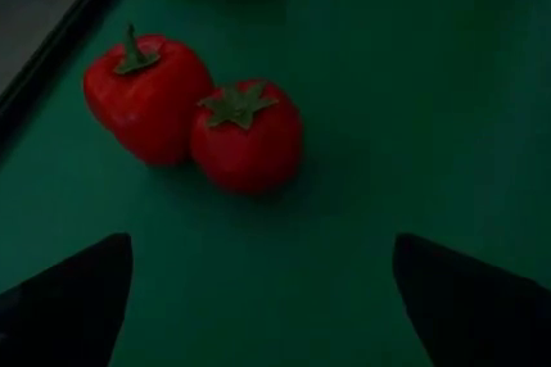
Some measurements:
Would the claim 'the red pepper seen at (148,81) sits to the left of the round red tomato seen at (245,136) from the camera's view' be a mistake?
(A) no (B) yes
(A)
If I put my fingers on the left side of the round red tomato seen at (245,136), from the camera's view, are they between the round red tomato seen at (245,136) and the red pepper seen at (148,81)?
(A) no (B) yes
(B)
